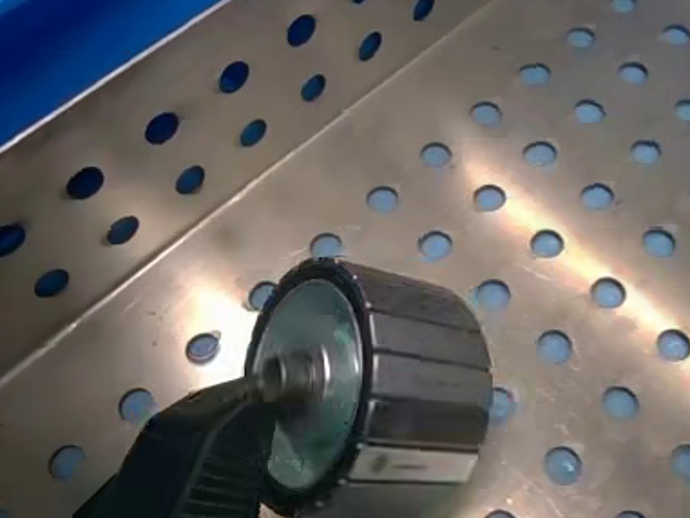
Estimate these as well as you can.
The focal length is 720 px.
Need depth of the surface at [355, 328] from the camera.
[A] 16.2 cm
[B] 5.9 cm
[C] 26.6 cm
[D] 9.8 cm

D

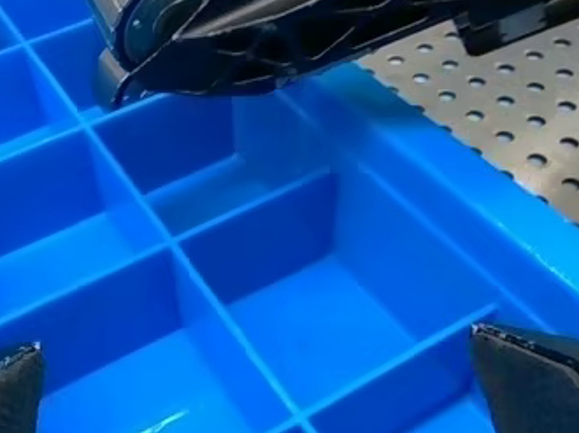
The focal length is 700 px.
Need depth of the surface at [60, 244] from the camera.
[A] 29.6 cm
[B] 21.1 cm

B

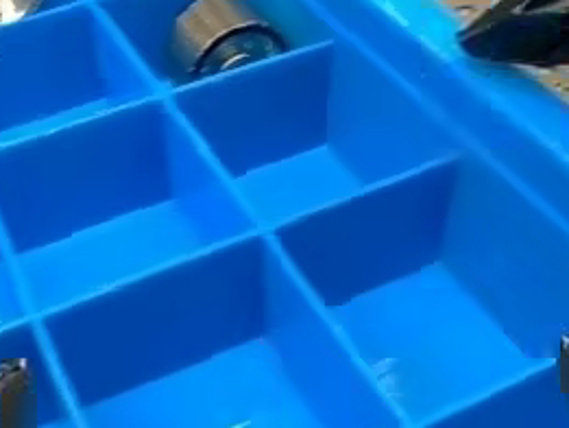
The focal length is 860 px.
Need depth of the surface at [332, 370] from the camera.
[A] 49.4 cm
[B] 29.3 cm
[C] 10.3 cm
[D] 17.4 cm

D

